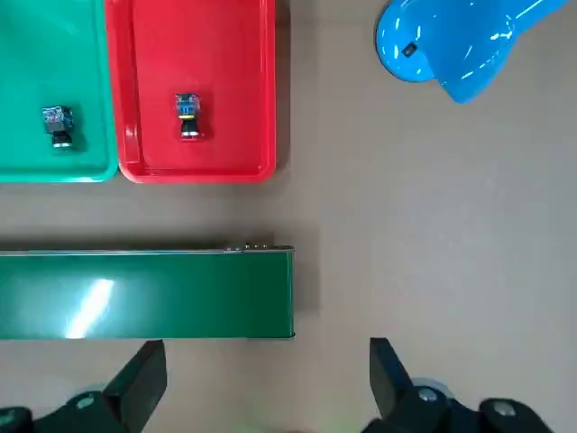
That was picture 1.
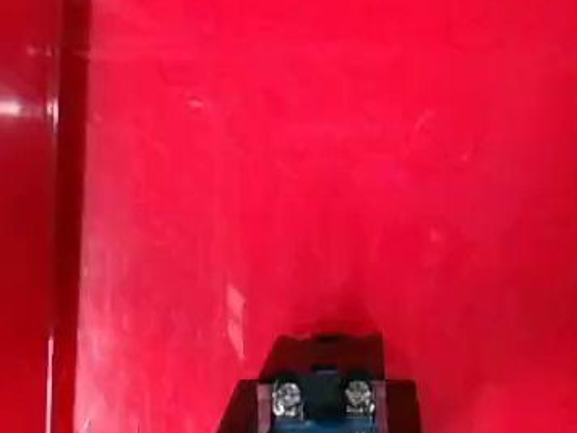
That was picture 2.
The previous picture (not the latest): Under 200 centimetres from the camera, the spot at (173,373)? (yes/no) Yes
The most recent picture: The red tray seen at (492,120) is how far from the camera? The red tray seen at (492,120) appears at a camera distance of 16.2 centimetres.
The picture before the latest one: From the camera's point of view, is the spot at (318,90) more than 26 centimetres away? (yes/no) Yes
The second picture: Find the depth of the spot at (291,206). The depth of the spot at (291,206) is 17.5 centimetres.
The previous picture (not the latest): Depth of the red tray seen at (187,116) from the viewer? The depth at the red tray seen at (187,116) is 55.6 centimetres.
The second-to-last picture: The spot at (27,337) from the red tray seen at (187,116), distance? Measured in 3D, the distance from the spot at (27,337) to the red tray seen at (187,116) is 46.7 centimetres.
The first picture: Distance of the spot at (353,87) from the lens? The spot at (353,87) is at a depth of 58.2 centimetres.
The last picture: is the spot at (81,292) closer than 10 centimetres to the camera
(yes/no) No
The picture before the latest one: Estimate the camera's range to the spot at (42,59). The range from the camera to the spot at (42,59) is 57.6 centimetres.
